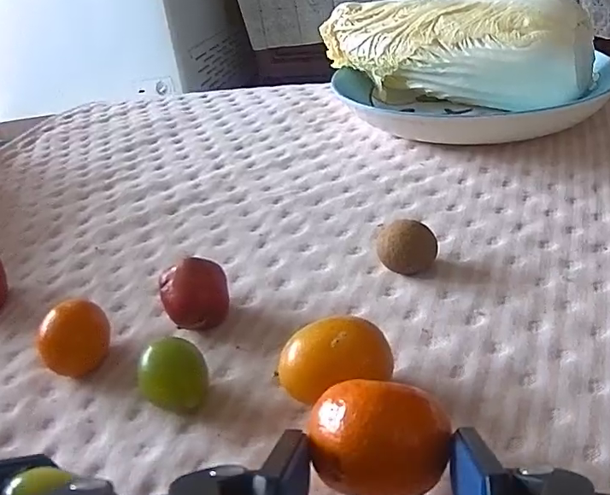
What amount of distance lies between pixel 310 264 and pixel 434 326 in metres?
0.077

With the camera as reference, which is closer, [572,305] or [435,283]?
[572,305]

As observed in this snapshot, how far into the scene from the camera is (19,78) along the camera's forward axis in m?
1.975

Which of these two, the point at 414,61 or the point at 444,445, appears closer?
the point at 444,445

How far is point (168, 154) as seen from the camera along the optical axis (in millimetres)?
461

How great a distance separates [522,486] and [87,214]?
35.5cm

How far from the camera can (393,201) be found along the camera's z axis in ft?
1.112

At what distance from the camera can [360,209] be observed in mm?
338

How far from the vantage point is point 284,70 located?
1917 mm

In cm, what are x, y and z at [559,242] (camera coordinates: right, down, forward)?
(11.7, -0.3, 27.8)

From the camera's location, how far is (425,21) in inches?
15.72

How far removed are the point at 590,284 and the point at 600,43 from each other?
5.091ft

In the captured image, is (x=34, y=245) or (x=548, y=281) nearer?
(x=548, y=281)

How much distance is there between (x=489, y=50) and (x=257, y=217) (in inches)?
7.02

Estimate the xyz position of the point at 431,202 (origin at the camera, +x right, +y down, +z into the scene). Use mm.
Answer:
(66, -24, 329)

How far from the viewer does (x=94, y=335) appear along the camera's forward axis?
0.253 metres

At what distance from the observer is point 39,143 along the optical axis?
1.815ft

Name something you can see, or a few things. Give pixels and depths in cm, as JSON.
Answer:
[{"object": "orange mandarin", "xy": [379, 438], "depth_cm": 12.9}]
